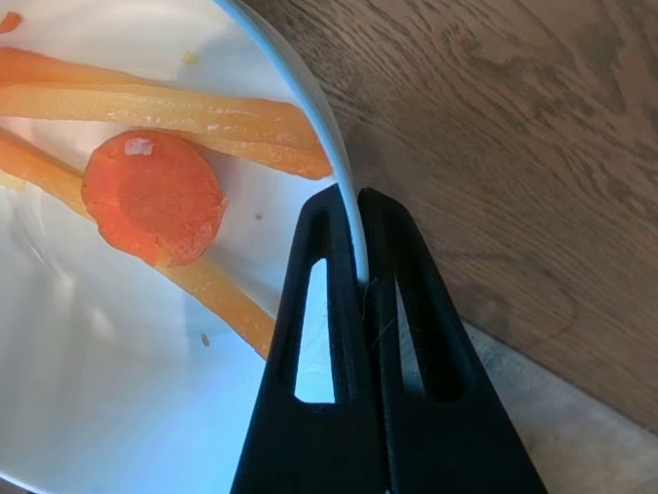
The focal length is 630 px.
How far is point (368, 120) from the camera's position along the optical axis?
1.845ft

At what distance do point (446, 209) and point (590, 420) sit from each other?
0.376 m

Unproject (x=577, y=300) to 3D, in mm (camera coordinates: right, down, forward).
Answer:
(264, 57, 679)

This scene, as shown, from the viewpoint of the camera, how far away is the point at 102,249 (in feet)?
0.526

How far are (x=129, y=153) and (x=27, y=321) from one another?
2.17 inches

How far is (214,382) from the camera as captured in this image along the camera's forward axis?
0.507ft

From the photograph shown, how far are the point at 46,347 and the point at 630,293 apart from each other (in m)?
0.643

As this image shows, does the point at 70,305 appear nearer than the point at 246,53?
No

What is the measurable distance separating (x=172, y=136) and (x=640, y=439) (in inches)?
33.35

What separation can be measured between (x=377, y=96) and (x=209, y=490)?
0.458 meters

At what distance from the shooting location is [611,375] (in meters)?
0.748

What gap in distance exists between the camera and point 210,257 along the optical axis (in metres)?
0.150

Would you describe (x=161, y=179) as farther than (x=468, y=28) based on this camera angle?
No

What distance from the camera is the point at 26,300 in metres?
0.155

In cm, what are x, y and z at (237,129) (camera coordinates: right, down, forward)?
(-1.9, -2.4, 12.6)

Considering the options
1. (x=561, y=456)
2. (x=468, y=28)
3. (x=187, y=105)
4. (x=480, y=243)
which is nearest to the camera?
(x=187, y=105)

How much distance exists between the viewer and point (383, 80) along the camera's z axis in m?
0.539

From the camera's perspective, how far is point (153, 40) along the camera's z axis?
0.131m

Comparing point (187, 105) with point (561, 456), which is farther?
point (561, 456)

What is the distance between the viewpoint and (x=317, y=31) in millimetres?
516

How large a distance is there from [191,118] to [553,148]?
0.503m

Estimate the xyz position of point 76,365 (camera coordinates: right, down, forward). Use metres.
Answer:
(-0.063, 0.030, 0.155)

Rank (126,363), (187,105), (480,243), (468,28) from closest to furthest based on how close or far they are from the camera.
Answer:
(187,105) → (126,363) → (468,28) → (480,243)
